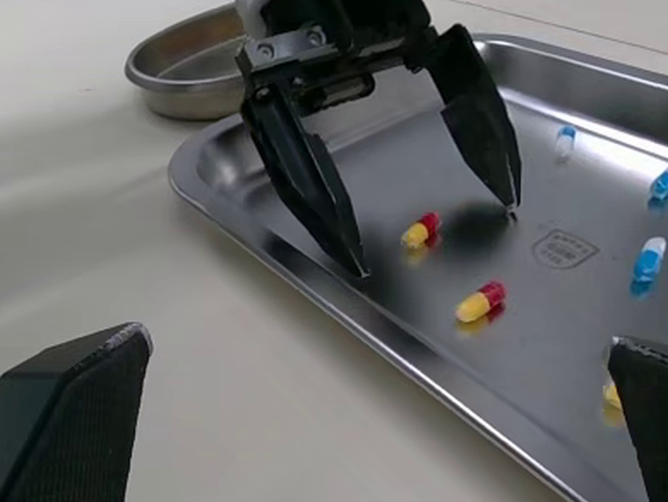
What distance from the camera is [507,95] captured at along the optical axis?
37.8 cm

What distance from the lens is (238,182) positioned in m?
0.316

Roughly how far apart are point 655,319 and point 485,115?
100mm

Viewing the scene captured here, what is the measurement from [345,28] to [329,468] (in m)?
0.150

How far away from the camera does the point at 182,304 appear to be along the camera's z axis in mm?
262

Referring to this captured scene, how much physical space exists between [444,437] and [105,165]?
0.256 metres

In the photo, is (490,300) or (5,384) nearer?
(5,384)

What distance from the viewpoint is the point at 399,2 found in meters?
0.254

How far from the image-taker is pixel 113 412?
0.084 metres

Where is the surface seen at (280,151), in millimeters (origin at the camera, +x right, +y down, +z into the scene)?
(-19, -35, 239)

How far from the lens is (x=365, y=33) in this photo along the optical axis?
24.7 cm

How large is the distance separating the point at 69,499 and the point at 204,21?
1.401ft

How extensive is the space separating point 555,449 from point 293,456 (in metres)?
0.077

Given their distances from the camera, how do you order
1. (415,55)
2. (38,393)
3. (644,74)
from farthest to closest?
(644,74), (415,55), (38,393)

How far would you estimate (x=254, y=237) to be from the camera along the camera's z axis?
0.804ft

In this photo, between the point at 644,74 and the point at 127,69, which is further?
the point at 127,69

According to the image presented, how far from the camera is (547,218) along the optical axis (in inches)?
11.05

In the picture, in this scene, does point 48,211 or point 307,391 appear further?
point 48,211

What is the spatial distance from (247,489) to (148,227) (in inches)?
6.31

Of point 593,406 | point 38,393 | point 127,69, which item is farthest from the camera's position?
point 127,69

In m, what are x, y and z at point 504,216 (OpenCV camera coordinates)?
(0.072, -0.014, 0.285)

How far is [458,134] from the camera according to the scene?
278 mm

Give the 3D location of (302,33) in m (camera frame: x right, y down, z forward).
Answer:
(-0.011, -0.077, 0.244)
